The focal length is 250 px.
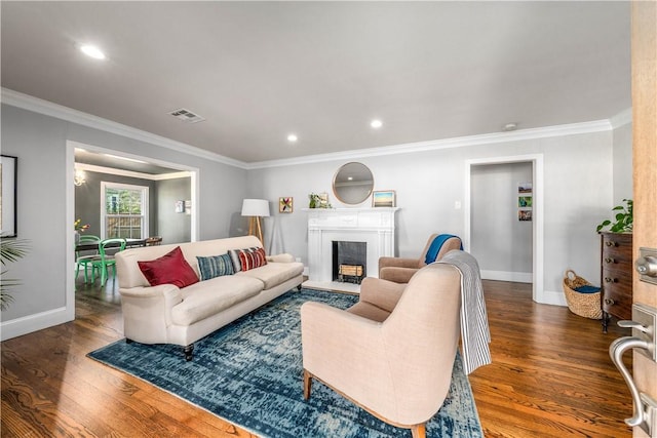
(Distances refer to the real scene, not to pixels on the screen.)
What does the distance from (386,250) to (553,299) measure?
7.17 feet

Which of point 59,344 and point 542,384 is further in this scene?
point 59,344

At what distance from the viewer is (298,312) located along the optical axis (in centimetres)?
298

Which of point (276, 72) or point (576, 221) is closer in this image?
point (276, 72)

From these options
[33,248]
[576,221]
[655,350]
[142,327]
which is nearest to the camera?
[655,350]

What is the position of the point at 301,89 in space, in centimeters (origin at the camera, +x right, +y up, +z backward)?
(-25, 118, -232)

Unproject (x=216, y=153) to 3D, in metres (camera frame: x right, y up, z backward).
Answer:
(-2.01, 1.17, -4.55)

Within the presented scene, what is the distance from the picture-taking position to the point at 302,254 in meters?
4.98

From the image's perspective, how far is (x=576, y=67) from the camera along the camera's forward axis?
197 cm

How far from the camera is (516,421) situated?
4.66 feet

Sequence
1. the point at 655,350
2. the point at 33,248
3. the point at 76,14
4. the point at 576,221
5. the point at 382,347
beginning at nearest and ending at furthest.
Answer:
1. the point at 655,350
2. the point at 382,347
3. the point at 76,14
4. the point at 33,248
5. the point at 576,221

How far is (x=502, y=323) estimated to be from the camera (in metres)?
2.69

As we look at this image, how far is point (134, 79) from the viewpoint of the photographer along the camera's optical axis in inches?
84.4

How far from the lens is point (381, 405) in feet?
3.98

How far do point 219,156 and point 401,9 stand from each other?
4057mm

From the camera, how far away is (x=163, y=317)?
6.69 feet

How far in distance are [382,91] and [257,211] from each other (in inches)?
118

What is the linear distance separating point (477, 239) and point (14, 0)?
5.74 meters

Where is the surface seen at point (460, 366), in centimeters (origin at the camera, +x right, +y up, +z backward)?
(103, -115, -198)

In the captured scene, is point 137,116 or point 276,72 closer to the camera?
point 276,72

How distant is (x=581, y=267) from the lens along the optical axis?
3.21 m

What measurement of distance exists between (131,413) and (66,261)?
2.24 meters

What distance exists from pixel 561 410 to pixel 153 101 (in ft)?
13.1
